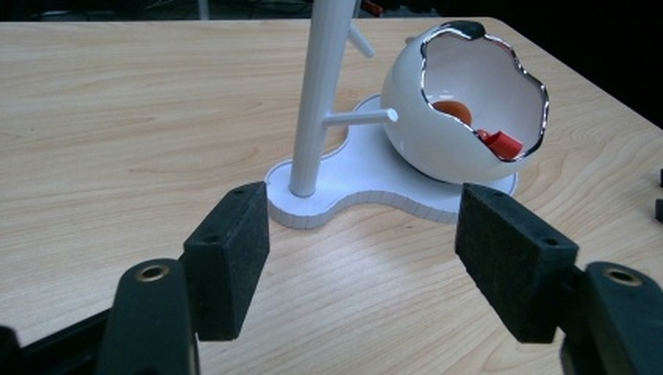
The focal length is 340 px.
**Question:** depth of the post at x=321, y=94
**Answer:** 192 mm

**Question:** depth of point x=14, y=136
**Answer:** 255 mm

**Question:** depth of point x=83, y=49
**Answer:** 340 mm

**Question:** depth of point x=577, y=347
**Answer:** 64 mm

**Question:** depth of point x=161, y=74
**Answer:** 339 mm

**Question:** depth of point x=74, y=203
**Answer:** 229 mm

